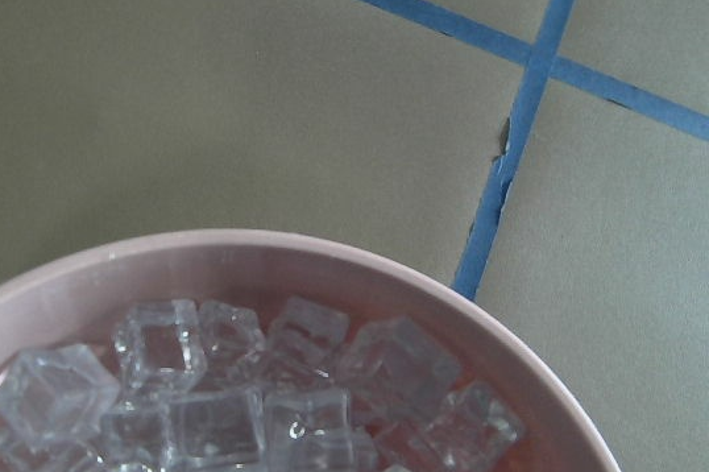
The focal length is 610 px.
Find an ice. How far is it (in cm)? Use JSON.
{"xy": [54, 394], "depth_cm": 16.8}
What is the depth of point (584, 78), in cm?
25.2
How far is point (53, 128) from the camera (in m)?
0.231
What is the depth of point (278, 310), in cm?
18.5
